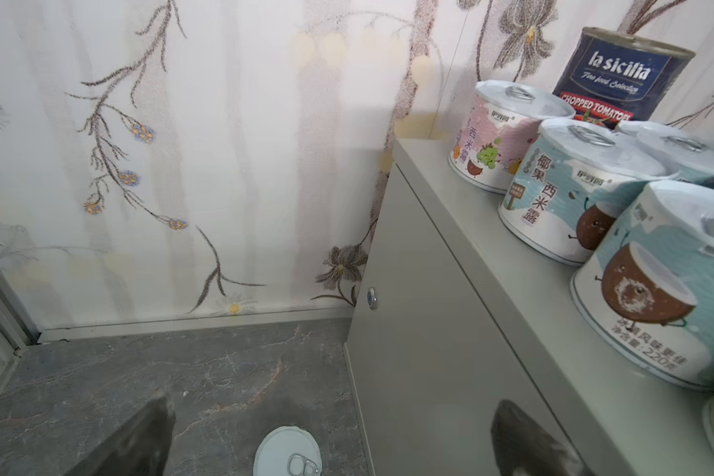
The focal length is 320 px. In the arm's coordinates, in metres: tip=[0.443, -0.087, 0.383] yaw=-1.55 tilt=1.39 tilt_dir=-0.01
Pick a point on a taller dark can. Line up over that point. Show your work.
Taller dark can: at (623, 69)
Where the gripper would land: below the picture
Error right in the picture ≈ 0.207 m
Error up in the picture ≈ 0.205 m
Picture right, in the arm's axes = (cos(yaw), sin(yaw)) = (cos(-1.55), sin(-1.55)) = (0.021, -1.000)
Picture up, in the arm's axes = (-sin(yaw), cos(yaw)) = (1.000, 0.021)
Move = error right × picture right + error up × picture up = 0.207 × (0.021, -1.000) + 0.205 × (1.000, 0.021) = (0.209, -0.203) m
Target = tip + move = (0.443, -0.087) + (0.209, -0.203) = (0.652, -0.290) m
Distance to move = √(0.209² + (-0.203)²) = 0.291 m
Lined up to begin with (within 0.02 m)? 0.291 ≥ 0.02, so no
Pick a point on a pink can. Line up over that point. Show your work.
Pink can: at (498, 135)
Where the gripper would land: below the picture
Error right in the picture ≈ 0.125 m
Error up in the picture ≈ 0.183 m
Picture right, in the arm's axes = (cos(yaw), sin(yaw)) = (cos(-1.55), sin(-1.55)) = (0.021, -1.000)
Picture up, in the arm's axes = (-sin(yaw), cos(yaw)) = (1.000, 0.021)
Move = error right × picture right + error up × picture up = 0.125 × (0.021, -1.000) + 0.183 × (1.000, 0.021) = (0.186, -0.121) m
Target = tip + move = (0.443, -0.087) + (0.186, -0.121) = (0.629, -0.208) m
Distance to move = √(0.186² + (-0.121)²) = 0.222 m
Lined up to begin with (within 0.02 m)? 0.222 ≥ 0.02, so no
